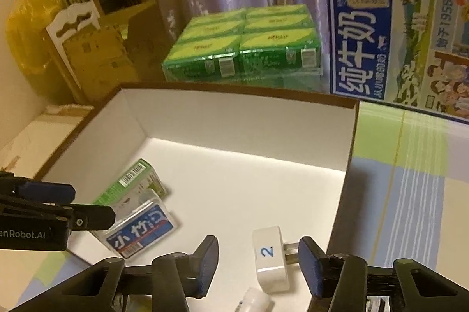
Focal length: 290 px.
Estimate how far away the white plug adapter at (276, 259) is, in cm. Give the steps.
Physical size ~ 6.4 cm
Opposite edges: (272, 226), (281, 291)
Apparent size = sqrt((281 - 272)**2 + (291 - 226)**2) = 66 px
Distance = focal length * physical size / apparent size = 290 * 6.4 / 66 = 28.1 cm
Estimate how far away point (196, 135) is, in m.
0.42
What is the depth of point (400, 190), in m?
0.34
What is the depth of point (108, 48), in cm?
94.6
